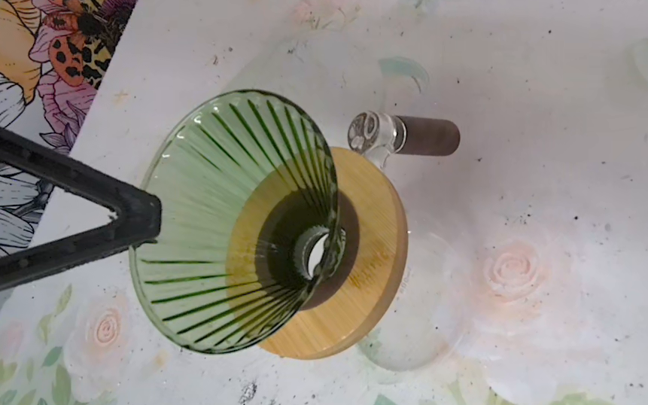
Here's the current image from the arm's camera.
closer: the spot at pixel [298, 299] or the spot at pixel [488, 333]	The spot at pixel [298, 299].
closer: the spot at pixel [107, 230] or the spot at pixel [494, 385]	The spot at pixel [107, 230].
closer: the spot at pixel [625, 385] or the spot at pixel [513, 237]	The spot at pixel [625, 385].
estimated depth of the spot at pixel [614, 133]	302 millimetres.
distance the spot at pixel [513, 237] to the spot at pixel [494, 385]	90 millimetres.
